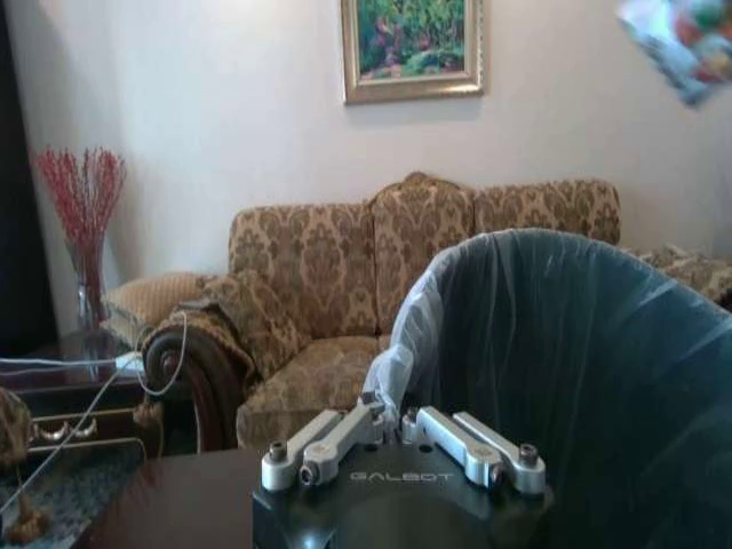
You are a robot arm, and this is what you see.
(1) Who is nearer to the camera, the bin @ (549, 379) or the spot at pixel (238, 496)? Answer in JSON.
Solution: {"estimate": "bin @ (549, 379)"}
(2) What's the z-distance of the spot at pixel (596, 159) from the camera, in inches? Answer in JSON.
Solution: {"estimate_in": 86.9}
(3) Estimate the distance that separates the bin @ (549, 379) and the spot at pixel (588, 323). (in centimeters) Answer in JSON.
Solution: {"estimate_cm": 4.1}
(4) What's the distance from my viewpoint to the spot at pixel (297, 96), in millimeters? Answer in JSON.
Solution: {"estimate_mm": 2135}
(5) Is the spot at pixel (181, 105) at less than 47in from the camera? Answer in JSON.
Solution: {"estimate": false}
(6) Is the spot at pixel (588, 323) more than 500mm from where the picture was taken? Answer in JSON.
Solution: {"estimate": false}
